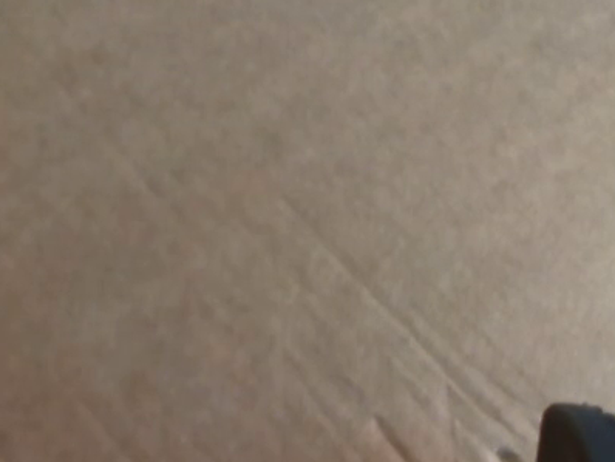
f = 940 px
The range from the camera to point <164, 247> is 94 mm.
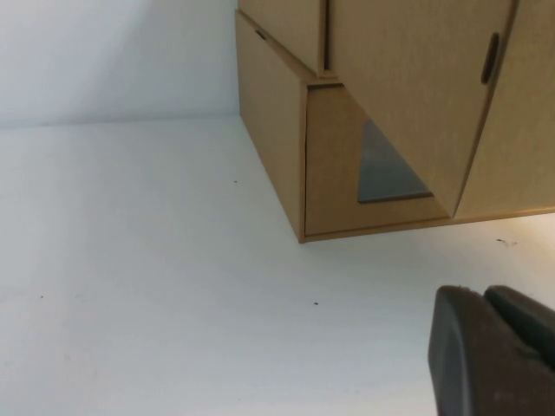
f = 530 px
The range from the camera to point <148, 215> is 449 mm.
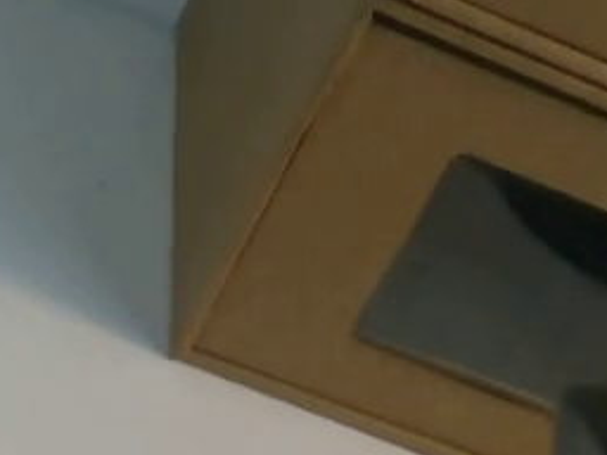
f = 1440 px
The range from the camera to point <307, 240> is 445 mm.
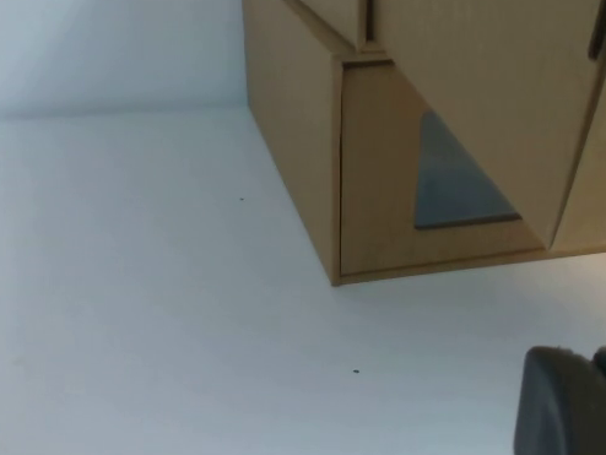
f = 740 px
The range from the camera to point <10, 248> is 449 mm.
